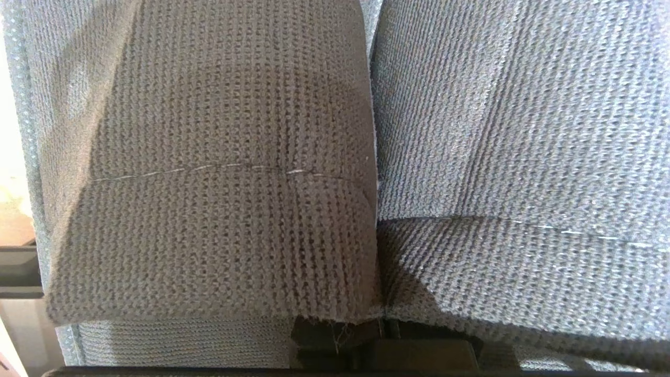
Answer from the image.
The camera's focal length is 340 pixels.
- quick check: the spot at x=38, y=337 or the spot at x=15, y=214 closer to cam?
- the spot at x=38, y=337
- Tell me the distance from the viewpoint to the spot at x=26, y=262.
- 29.4 centimetres
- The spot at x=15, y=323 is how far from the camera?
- 26.9 centimetres
